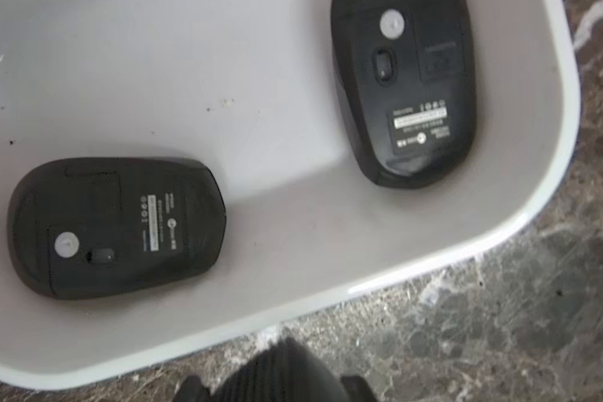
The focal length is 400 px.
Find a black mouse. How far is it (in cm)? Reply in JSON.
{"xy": [402, 26], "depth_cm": 16.7}
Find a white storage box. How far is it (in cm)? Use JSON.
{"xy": [94, 9], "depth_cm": 19.7}
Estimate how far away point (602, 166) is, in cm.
19.9
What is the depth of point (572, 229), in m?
0.20
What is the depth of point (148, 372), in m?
0.21
